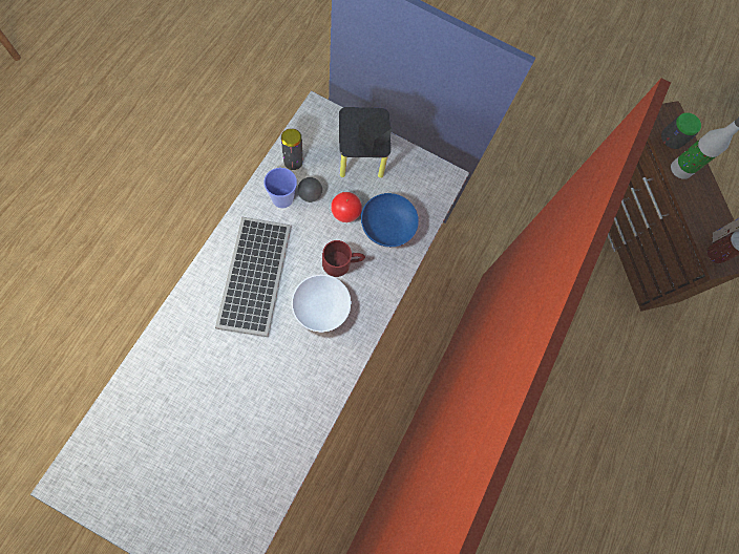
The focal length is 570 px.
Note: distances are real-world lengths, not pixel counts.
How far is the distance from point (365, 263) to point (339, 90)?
64.6cm

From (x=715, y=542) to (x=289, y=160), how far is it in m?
1.93

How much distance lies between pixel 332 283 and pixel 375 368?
0.69 meters

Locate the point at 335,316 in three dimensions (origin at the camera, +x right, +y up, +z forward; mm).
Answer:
(-86, -99, 1450)

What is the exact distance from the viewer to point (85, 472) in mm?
1304

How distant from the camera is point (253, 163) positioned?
226.5 cm

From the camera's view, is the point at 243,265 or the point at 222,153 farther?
the point at 222,153

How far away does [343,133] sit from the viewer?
146.7 cm

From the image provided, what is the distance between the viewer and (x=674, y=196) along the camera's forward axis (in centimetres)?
189.9

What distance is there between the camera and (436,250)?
2221 millimetres

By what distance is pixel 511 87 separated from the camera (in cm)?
143.0

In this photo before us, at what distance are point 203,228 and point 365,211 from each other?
2.932 ft

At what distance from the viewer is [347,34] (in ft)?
5.12

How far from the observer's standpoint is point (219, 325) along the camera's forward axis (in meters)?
1.41

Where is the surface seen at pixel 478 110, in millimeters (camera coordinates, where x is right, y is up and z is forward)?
(300, 460, 1571)

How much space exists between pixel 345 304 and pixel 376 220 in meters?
0.26

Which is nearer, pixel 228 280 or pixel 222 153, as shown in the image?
pixel 228 280

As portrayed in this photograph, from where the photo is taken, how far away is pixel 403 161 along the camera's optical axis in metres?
1.61

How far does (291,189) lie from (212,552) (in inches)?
34.87

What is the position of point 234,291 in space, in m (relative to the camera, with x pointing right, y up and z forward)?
(-0.338, -0.035, 1.442)
